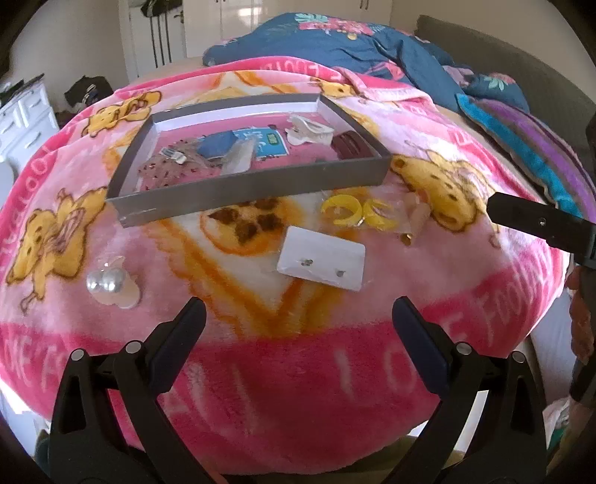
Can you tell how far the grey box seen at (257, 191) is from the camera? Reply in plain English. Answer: 21.2 centimeters.
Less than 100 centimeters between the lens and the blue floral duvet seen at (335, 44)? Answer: Yes
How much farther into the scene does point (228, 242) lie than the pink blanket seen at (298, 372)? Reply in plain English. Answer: Point (228, 242) sits 5.7 centimeters further back.
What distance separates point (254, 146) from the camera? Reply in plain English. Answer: It's 24.7 centimeters away.
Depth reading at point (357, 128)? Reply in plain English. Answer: Looks like 28.3 centimeters.
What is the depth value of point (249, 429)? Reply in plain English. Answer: It's 10.2 centimeters away.
